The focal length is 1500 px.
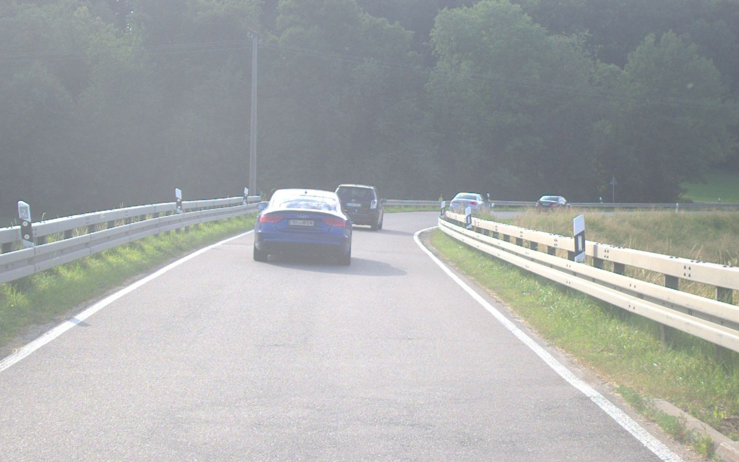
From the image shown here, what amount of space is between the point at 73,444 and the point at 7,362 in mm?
3806

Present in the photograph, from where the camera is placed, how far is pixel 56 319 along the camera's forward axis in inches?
599

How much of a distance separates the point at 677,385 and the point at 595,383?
94 centimetres

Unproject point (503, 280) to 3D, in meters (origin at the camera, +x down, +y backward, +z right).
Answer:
(0.75, -23.16, 2.06)

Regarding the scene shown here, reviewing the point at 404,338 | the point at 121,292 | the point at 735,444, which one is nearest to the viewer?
the point at 735,444

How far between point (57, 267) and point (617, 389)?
364 inches

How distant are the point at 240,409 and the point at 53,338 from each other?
438 centimetres

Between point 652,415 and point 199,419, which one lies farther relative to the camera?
point 652,415

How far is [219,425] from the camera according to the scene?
9.06 metres

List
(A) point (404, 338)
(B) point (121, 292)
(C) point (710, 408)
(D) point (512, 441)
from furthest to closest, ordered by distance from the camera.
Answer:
1. (B) point (121, 292)
2. (A) point (404, 338)
3. (C) point (710, 408)
4. (D) point (512, 441)

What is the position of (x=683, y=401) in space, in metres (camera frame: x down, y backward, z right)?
(1.12, -9.93, 2.07)

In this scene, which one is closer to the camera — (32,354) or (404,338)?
(32,354)

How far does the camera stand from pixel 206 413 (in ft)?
31.3

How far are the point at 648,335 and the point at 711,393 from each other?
348 centimetres

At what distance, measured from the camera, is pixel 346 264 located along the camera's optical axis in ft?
83.5

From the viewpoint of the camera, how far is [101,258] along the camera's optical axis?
21448 mm

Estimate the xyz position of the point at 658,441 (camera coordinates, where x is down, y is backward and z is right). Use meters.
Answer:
(1.24, -8.92, 1.71)

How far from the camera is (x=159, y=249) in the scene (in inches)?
1034

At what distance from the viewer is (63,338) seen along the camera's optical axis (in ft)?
44.8

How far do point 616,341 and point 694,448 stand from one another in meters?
5.30

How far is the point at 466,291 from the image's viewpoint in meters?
20.7

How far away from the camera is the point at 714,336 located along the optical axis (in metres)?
11.8

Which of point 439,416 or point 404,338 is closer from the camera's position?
point 439,416
